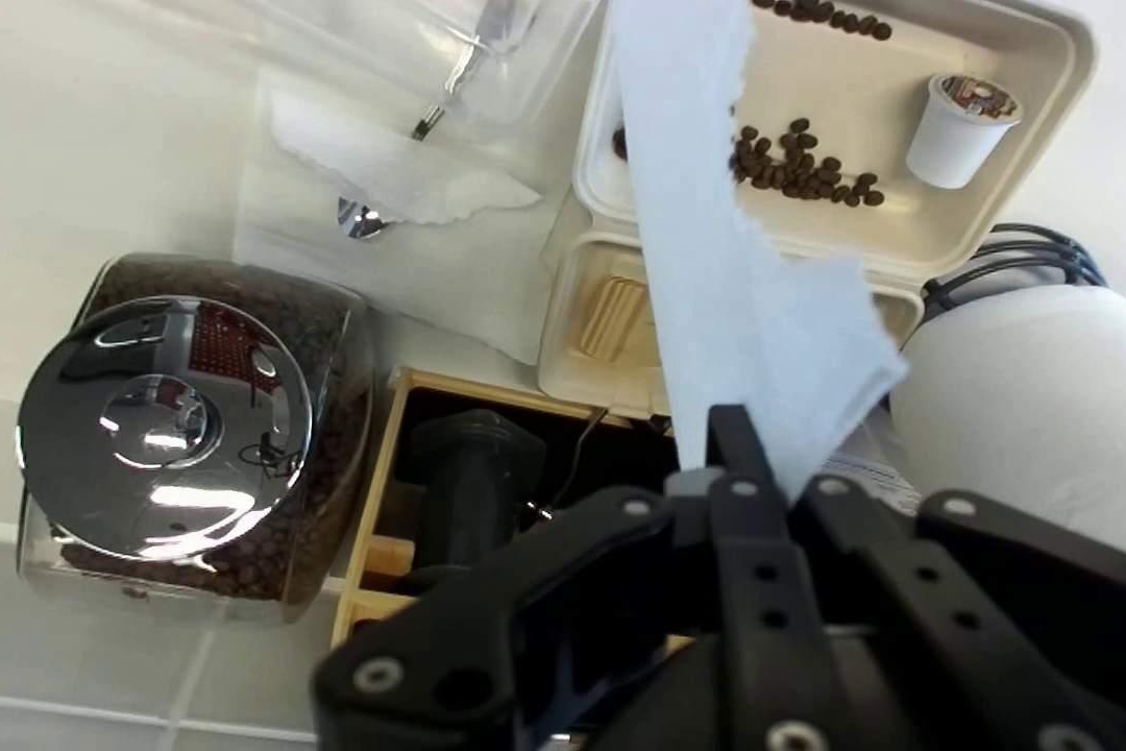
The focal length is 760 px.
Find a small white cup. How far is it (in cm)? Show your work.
Position in the image: (952, 135)
Opposite edges: (920, 121), (996, 144)
Span in the image = sqrt((996 - 920)^2 + (144 - 121)^2) = 79 px
Actual span: about 4.1 cm
Depth = focal length * actual span / span in the image = 760 * 4.1 / 79 = 39.4 cm
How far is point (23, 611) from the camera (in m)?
0.51
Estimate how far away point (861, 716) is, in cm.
8.2
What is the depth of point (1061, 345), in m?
0.43
